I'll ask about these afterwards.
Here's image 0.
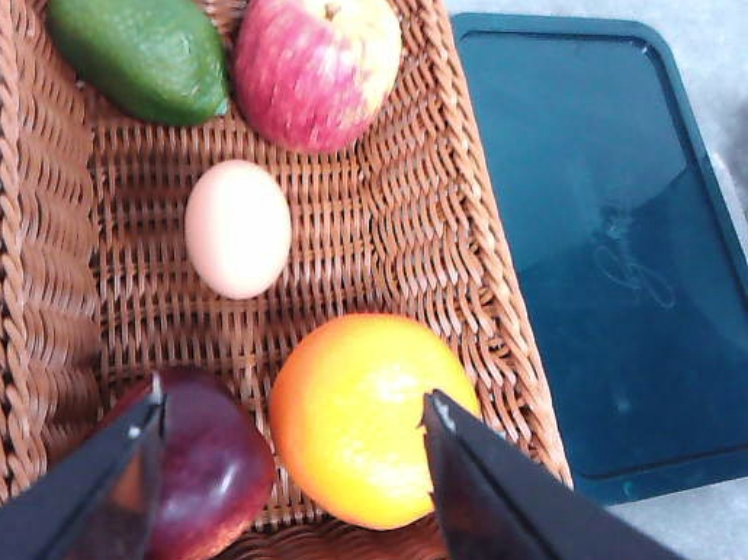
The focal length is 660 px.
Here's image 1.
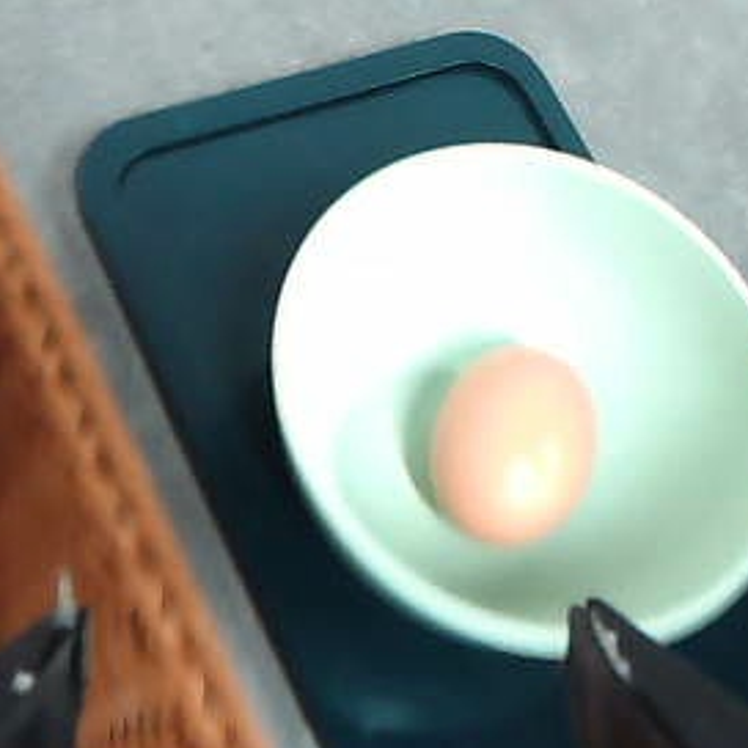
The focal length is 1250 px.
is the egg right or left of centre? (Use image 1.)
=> right
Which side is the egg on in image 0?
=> left
